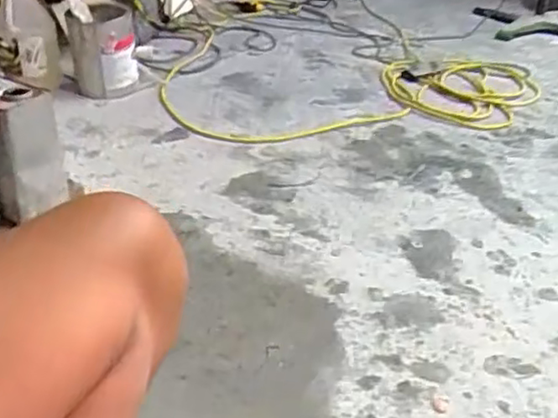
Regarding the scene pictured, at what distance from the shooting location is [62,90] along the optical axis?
1712 mm

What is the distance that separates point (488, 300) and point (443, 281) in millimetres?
78

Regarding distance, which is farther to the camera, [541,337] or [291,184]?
[291,184]

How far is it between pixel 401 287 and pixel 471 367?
0.608 feet

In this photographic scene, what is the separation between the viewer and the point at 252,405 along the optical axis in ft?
2.786

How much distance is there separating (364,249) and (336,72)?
0.901 metres

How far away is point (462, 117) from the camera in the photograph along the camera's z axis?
65.56 inches

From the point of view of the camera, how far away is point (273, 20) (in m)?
2.375

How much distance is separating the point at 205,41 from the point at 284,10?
49.6cm

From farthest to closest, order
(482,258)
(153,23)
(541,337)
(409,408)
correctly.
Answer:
(153,23) → (482,258) → (541,337) → (409,408)

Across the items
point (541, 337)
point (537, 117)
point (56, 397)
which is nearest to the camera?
point (56, 397)

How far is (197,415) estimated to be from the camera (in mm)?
834

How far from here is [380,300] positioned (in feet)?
3.387

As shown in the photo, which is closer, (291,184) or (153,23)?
(291,184)

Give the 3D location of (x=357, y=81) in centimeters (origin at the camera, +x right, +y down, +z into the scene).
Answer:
(22.7, -37.0, 187.7)

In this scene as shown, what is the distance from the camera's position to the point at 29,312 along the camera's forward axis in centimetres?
40.6

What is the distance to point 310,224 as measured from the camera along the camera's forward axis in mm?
1216

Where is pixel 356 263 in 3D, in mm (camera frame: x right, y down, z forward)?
(133, 93, 1116)

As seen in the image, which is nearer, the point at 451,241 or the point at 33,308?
the point at 33,308

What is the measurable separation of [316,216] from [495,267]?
0.335m

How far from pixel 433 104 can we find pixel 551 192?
1.615ft

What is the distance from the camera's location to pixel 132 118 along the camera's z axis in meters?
1.588

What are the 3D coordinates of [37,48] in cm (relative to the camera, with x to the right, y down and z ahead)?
(-62.1, -41.3, 167.6)
